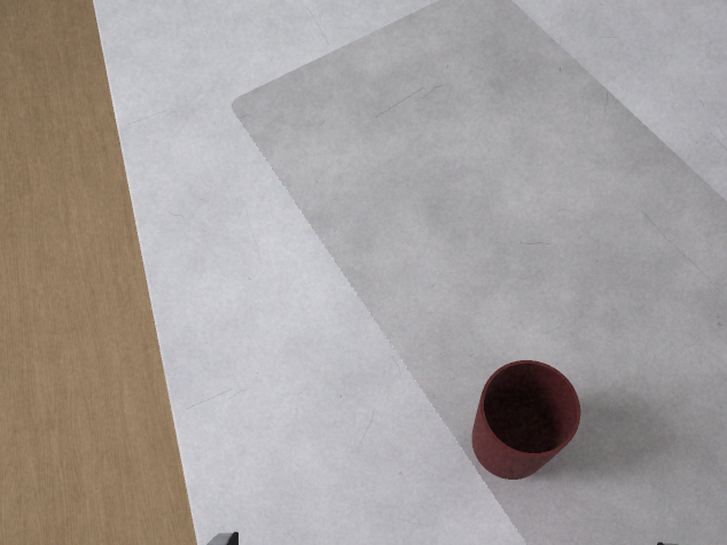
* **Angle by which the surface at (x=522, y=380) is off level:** 89 degrees
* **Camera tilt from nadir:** 29 degrees
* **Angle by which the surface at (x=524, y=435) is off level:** 0 degrees
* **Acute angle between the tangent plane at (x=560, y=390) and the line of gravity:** 0 degrees
